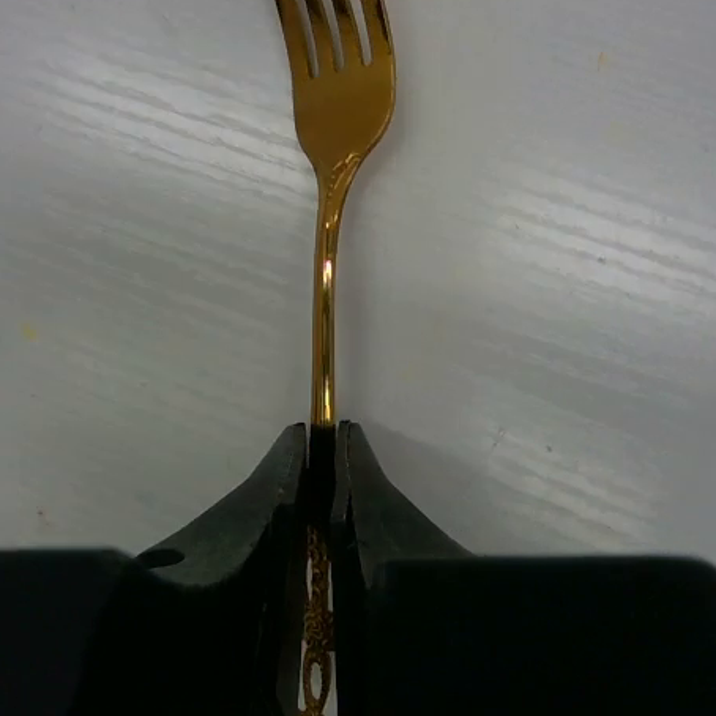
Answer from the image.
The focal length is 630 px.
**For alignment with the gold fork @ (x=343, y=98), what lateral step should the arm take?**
right by 4 mm

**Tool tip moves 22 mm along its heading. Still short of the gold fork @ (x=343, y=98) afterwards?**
yes

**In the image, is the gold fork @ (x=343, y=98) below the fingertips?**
no

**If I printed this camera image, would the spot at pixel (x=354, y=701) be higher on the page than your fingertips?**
no

